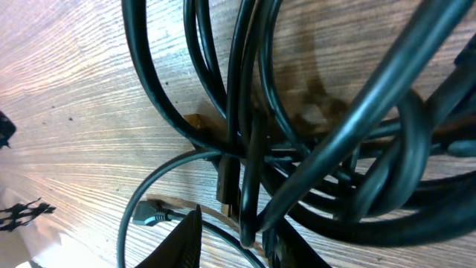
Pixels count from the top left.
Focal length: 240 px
1. does the small plug seen at x=151, y=214 fall within 20 cm of gripper tips
Write 1 for yes and 0 for no.
1
